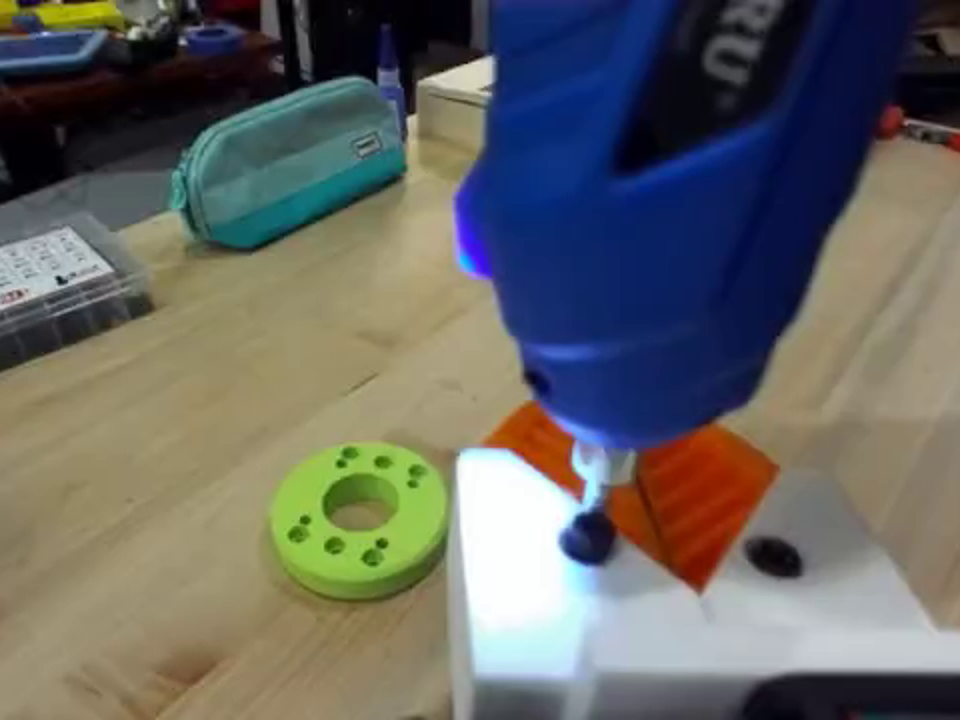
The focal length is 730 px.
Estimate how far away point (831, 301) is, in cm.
53.5
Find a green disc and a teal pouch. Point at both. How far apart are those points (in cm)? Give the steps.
Green disc: at (351, 563), depth ≈ 33.3 cm
Teal pouch: at (301, 153), depth ≈ 63.5 cm
Gap in the image plane ≈ 28.6 cm
Depth gap = 63.5 − 33.3 = 30.2 cm
Total distance = √(gap in the image plane² + depth gap²) = √(28.6² + 30.2²) = 41.6 cm
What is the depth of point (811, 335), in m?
0.502
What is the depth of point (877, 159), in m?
0.740
